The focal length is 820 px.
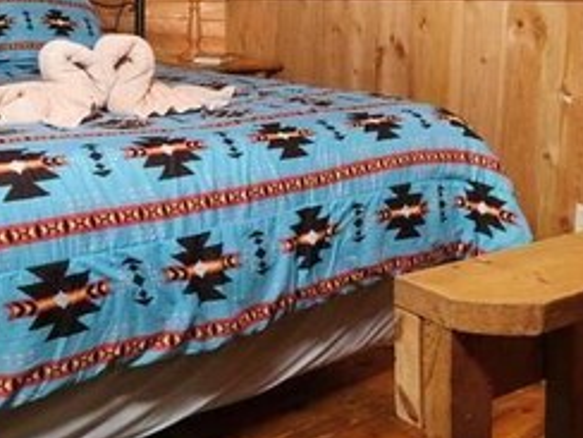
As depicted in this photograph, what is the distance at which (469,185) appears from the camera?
79.7 inches

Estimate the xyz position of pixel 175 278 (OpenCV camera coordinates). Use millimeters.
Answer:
(-217, 109, 1516)

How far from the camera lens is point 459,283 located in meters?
0.79

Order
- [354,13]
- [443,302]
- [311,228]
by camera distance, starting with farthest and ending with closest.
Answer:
[354,13]
[311,228]
[443,302]

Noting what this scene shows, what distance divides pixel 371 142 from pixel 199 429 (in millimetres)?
770

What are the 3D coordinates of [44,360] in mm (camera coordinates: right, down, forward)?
(-418, 237, 1364)

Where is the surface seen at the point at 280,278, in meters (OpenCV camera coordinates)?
(-0.03, 0.12, 1.69)

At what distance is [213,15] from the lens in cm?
393

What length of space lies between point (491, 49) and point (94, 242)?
69.3 inches

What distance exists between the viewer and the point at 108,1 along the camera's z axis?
4.52m

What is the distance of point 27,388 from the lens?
4.43 ft

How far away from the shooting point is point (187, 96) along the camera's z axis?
2.08 m

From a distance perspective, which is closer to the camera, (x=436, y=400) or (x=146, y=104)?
(x=436, y=400)

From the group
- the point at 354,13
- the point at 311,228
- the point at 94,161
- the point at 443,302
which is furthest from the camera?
the point at 354,13

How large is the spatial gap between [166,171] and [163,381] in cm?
45

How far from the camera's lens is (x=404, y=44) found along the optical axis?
3.02 meters

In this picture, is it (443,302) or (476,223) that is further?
(476,223)

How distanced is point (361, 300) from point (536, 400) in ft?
1.73

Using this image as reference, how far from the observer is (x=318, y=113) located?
6.34ft

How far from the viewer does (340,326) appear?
6.64 feet

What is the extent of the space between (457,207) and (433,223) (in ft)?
0.28

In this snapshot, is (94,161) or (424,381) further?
(94,161)

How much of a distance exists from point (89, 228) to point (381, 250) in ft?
2.37
